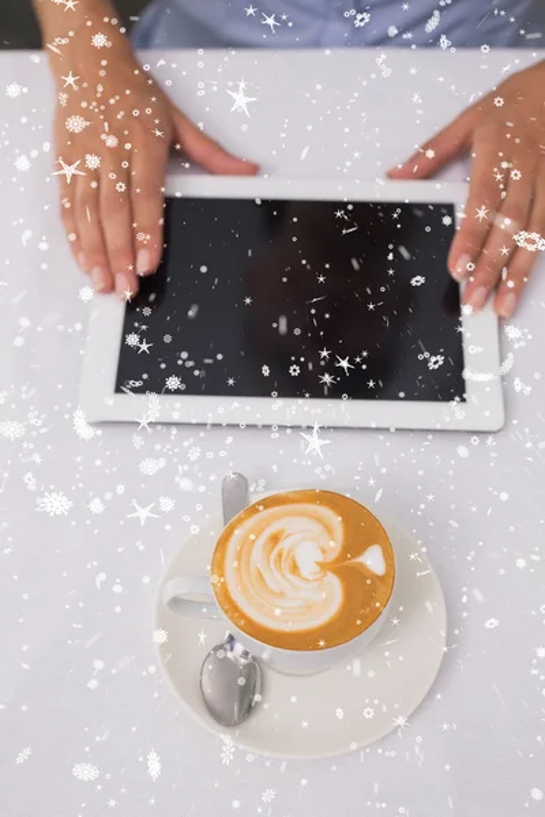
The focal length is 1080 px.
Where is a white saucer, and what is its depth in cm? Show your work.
Pixel: (333, 691)
Endpoints: (164, 669), (439, 661)
Apparent span = √((439 - 164)² + (669 - 661)²) = 275 px
Actual span ≈ 14.6 cm
Distance = focal length × actual span / apparent span = 1080 × 14.6 / 275 = 57.3 cm
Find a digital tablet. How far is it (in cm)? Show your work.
Pixel: (297, 315)
Endpoints: (89, 327), (489, 307)
Apparent span = √((489 - 89)² + (327 - 307)²) = 400 px
Actual span ≈ 24.5 cm
Distance = focal length × actual span / apparent span = 1080 × 24.5 / 400 = 66.2 cm
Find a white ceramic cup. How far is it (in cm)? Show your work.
Pixel: (277, 658)
Endpoints: (162, 595), (353, 655)
Apparent span = √((353 - 162)² + (655 - 595)²) = 200 px
Actual span ≈ 10.1 cm
Distance = focal length × actual span / apparent span = 1080 × 10.1 / 200 = 54.5 cm
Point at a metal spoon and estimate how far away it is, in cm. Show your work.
Pixel: (230, 657)
Endpoints: (228, 725), (233, 474)
Apparent span = √((233 - 228)² + (725 - 474)²) = 251 px
Actual span ≈ 13.1 cm
Distance = focal length × actual span / apparent span = 1080 × 13.1 / 251 = 56.4 cm
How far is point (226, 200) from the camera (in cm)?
70.0
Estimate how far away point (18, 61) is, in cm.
76.2
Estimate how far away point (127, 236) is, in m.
0.70
